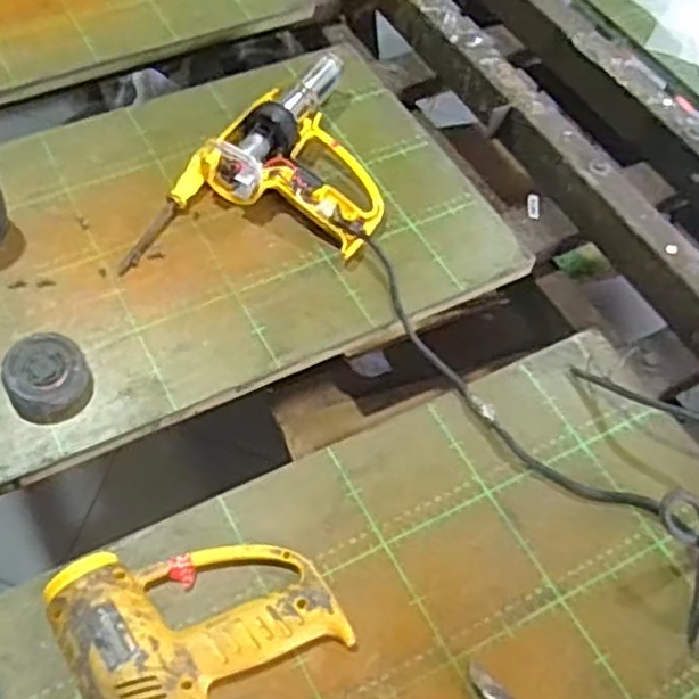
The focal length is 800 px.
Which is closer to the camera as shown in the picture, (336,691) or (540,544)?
(336,691)

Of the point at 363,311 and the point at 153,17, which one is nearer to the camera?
the point at 363,311

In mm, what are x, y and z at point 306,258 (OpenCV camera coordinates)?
(-44, -92, 822)

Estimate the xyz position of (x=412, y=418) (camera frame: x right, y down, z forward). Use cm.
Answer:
(5.6, 6.2, 72.4)

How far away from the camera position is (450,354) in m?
1.557

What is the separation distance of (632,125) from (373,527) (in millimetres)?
606

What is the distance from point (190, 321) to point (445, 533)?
1.016 ft

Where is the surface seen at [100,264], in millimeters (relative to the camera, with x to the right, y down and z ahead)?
(-249, -85, 795)

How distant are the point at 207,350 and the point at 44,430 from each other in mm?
161

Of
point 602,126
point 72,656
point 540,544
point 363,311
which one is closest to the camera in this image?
point 72,656

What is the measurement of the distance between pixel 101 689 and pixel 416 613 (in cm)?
23.7

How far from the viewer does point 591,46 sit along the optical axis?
3.287 feet

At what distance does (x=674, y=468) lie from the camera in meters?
0.716

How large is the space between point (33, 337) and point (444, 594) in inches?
16.54

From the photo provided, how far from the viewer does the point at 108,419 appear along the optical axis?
2.295 feet

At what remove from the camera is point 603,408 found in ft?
2.438

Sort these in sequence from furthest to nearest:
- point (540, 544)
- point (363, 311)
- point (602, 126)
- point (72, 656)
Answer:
point (602, 126) → point (363, 311) → point (540, 544) → point (72, 656)

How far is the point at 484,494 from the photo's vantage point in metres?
0.686

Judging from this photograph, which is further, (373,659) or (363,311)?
(363,311)

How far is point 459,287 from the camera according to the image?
810 millimetres

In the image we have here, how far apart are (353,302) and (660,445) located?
310 millimetres

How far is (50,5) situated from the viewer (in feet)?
3.402

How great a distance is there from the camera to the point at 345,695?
22.91 inches
